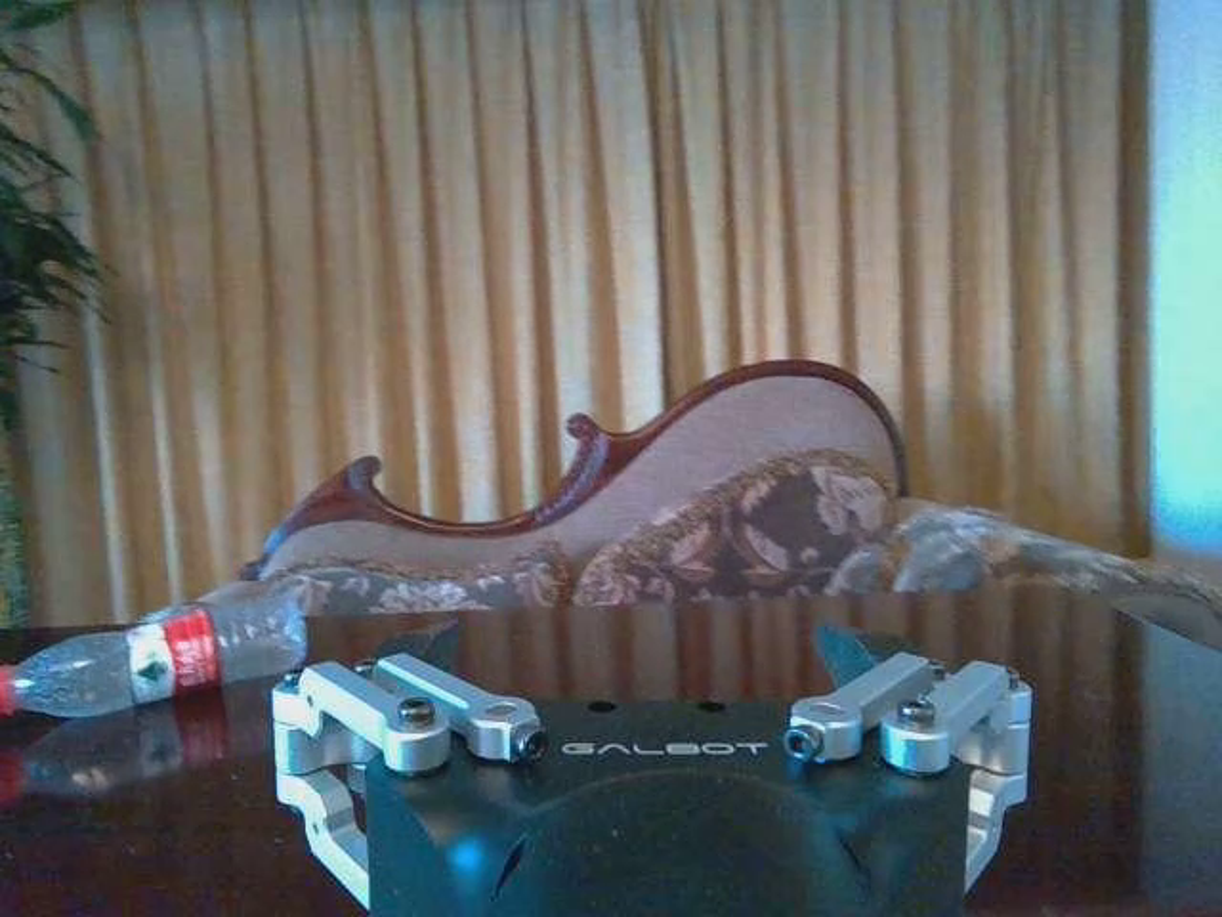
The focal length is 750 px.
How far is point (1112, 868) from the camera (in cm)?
31.1
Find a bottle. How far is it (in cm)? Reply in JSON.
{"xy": [201, 644], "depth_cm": 53.5}
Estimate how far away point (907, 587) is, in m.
1.139
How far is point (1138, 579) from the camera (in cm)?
101.3
